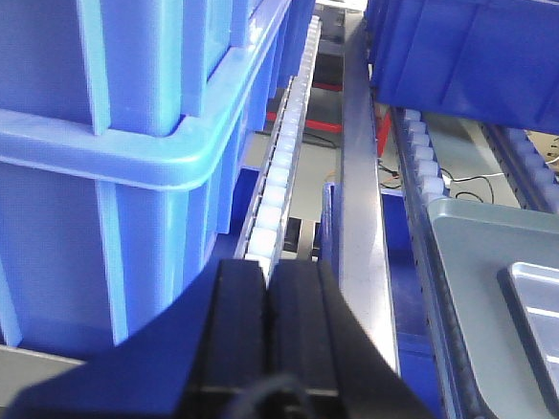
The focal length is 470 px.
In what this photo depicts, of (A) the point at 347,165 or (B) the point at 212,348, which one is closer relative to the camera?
(B) the point at 212,348

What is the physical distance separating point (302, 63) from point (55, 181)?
2.063ft

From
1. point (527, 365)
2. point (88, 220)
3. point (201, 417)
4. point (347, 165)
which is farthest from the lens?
point (347, 165)

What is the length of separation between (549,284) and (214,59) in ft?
1.081

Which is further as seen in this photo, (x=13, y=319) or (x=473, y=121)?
(x=473, y=121)

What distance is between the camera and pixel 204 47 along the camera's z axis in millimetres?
214

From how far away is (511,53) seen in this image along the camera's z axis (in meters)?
0.581

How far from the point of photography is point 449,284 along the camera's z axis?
38.3 cm

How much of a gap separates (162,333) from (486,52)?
613 millimetres

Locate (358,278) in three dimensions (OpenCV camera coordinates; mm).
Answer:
(61, 53, 372)

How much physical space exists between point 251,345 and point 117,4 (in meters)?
0.147

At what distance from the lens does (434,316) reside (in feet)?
1.230

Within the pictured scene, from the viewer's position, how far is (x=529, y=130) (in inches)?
25.65

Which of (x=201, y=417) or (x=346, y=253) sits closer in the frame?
(x=201, y=417)

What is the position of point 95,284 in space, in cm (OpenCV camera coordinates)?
(-9.8, 4.0, 25.1)

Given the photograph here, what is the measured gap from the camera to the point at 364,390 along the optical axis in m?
0.072

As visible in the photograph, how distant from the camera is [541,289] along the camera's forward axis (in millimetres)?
397

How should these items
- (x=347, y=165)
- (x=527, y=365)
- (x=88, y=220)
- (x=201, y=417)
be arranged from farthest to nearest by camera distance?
(x=347, y=165) → (x=527, y=365) → (x=88, y=220) → (x=201, y=417)

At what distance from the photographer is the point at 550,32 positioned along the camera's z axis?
0.552m

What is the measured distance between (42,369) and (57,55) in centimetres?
20.2

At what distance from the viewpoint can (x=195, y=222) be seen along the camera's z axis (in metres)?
0.268

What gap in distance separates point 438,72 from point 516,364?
41.6cm

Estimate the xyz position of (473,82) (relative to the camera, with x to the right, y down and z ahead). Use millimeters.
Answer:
(247, -162, 615)
